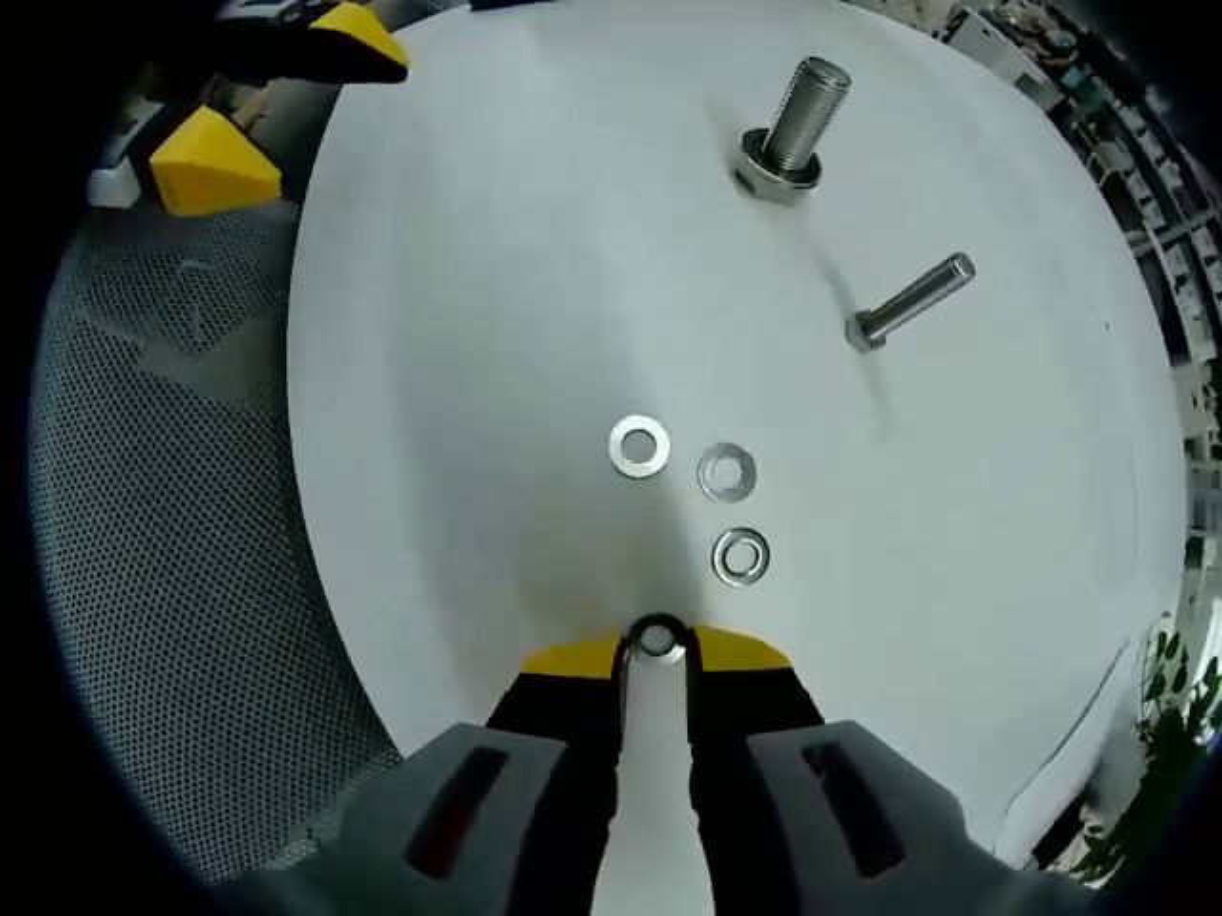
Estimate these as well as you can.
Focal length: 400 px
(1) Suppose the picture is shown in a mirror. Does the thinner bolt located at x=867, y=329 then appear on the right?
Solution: No
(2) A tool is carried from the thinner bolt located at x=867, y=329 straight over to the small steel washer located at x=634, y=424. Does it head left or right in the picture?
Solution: Left
